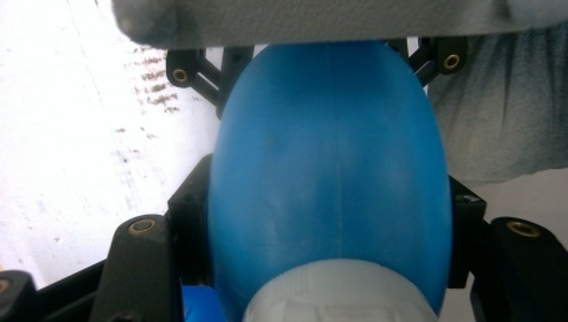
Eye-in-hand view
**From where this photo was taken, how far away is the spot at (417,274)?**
6.5 cm

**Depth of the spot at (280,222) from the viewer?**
6.4 cm

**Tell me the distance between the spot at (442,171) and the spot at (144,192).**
30.6 cm

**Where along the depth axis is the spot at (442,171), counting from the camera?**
7.1 cm

